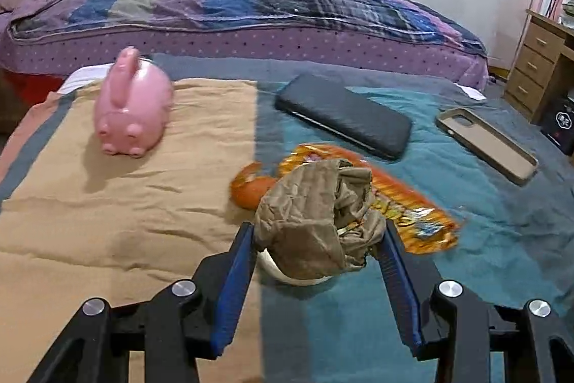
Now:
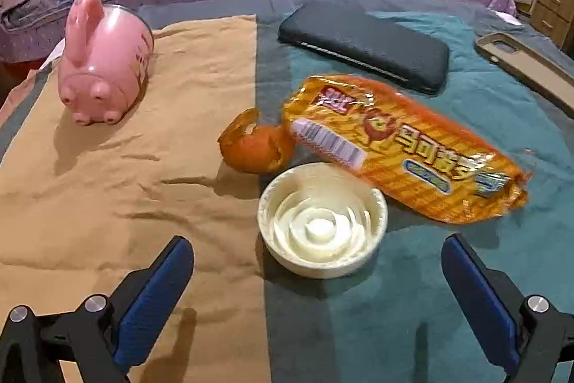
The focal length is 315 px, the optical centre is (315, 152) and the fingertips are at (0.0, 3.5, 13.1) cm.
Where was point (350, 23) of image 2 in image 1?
[333, 97]
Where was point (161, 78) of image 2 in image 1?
[177, 125]
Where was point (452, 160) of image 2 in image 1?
[399, 212]
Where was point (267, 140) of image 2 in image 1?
[266, 187]
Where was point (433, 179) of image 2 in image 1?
[385, 224]
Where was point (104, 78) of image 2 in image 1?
[138, 120]
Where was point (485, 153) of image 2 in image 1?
[426, 208]
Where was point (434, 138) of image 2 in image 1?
[387, 194]
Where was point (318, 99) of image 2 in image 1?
[304, 161]
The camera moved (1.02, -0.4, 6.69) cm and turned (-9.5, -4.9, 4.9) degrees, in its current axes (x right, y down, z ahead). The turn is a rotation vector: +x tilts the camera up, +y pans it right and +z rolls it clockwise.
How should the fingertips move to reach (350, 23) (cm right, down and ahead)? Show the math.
Same point in image 1: (333, 97)
Lens distortion: too large to triangulate
Depth by eye ≈ 27.8 cm
Right of the camera ≈ 3.3 cm
Down from the camera ≈ -12.2 cm
Offset = (right, down, depth) - fingertips = (3.3, -12.2, 27.8) - (0.0, 3.5, 13.1) = (3.3, -15.7, 14.7) cm
Is that point where the fingertips would close? no
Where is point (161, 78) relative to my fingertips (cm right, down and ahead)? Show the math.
Same point in image 1: (177, 125)
Lens distortion: too large to triangulate
Depth by eye ≈ 23.8 cm
Right of the camera ≈ -13.0 cm
Down from the camera ≈ -6.2 cm
Offset = (right, down, depth) - fingertips = (-13.0, -6.2, 23.8) - (0.0, 3.5, 13.1) = (-13.0, -9.7, 10.7) cm
Is that point where the fingertips would close? no
